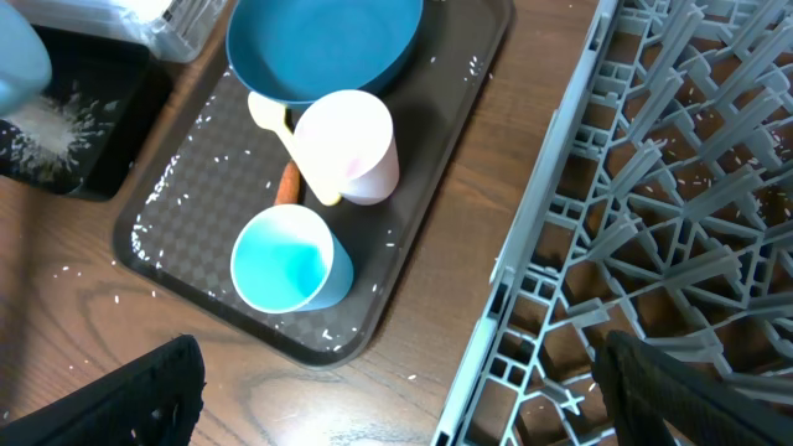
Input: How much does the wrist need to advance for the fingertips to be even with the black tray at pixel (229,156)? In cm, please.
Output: Still 33.4 cm.
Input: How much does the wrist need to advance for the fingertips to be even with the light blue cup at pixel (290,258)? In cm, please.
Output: Still 22.2 cm.
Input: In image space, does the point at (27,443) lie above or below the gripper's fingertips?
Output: The point at (27,443) appears below the gripper's fingertips in the photo.
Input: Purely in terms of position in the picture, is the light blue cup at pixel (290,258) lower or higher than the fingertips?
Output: In the picture, the light blue cup at pixel (290,258) appears higher than the fingertips.
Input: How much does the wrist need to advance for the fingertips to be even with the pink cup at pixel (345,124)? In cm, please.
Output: Still 26.2 cm.
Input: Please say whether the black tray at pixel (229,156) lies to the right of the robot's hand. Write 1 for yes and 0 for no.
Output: 0
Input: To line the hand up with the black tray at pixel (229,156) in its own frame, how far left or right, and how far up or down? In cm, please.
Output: The in-plane displacement from the gripper axis to the black tray at pixel (229,156) amounts to 17.2 cm left and 4.1 cm down.
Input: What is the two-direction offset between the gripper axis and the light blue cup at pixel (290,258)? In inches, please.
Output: To center the light blue cup at pixel (290,258) on the tool axis, the gripper moves 3.4 in left and 3.8 in down.
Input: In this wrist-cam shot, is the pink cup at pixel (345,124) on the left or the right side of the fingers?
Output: I'd say left.
